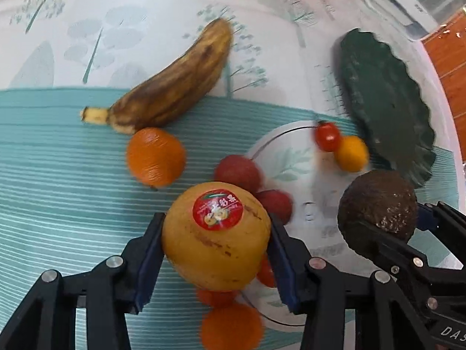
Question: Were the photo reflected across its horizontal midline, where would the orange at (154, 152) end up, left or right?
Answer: Left.

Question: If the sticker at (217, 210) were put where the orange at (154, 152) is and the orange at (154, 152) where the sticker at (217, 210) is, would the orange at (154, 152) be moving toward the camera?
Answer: Yes.

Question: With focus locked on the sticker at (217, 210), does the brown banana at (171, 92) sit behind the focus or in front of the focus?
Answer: Behind the focus.

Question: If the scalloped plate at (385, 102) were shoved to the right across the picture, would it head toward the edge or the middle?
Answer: The edge.

